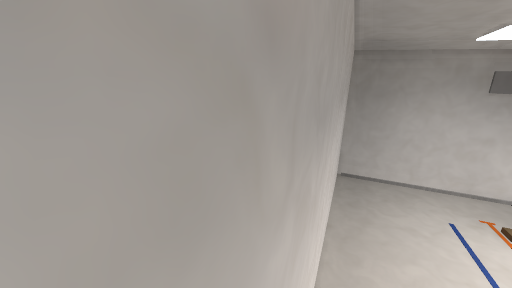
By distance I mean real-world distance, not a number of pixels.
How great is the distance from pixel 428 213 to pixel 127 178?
594.4cm

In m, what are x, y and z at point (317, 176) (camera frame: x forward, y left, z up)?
(1.332, -0.352, -0.186)

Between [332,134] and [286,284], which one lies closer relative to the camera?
[286,284]

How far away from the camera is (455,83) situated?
5.22 meters

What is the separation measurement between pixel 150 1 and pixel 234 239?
0.29 metres

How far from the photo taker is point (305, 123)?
0.73m

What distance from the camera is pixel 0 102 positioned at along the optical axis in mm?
91

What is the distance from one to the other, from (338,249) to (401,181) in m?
3.64

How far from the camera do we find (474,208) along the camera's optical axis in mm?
4990

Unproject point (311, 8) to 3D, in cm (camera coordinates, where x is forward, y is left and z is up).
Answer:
(58.8, -14.0, 34.2)

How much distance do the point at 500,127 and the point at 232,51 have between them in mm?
7239

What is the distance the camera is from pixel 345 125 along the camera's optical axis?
6300mm

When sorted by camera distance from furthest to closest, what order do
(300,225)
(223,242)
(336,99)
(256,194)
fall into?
(336,99), (300,225), (256,194), (223,242)

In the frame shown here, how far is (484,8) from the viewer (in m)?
2.58

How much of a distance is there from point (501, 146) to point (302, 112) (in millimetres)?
6955

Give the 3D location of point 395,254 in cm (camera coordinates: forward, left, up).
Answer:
(349.0, -209.0, -165.5)

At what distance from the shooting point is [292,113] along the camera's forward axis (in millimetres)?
551

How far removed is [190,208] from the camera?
0.718 feet

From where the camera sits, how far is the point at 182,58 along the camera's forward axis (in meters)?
0.18

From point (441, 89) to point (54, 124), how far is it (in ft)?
22.70

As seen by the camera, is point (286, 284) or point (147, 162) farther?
point (286, 284)

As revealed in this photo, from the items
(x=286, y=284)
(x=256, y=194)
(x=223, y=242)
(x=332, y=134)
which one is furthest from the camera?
(x=332, y=134)

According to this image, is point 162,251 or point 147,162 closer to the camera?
point 147,162
